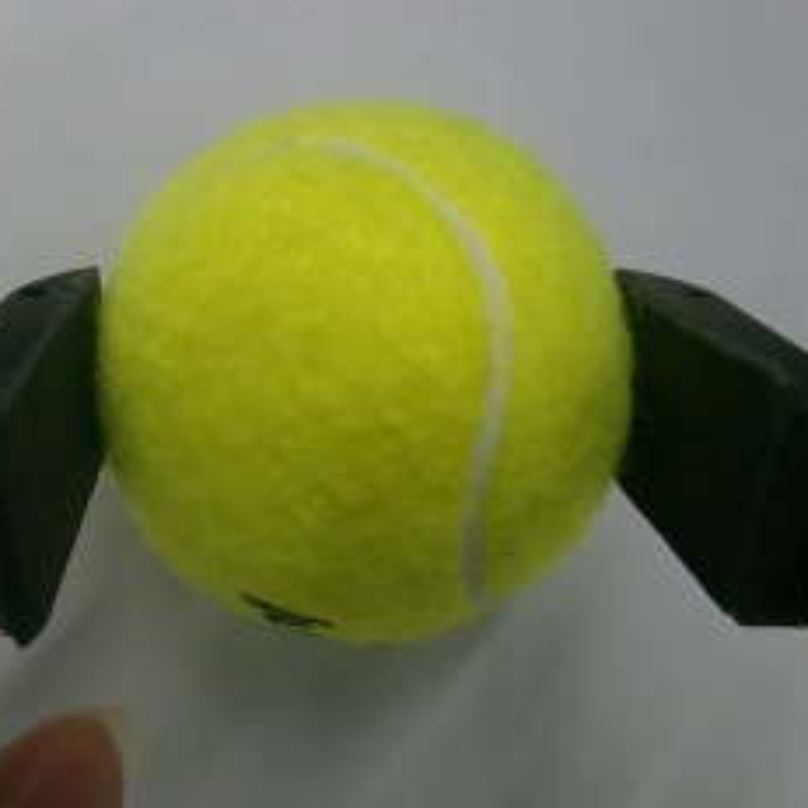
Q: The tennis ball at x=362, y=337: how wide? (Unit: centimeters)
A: It measures about 6.4 cm.
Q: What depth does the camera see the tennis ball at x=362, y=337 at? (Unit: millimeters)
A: I'd say 75 mm.
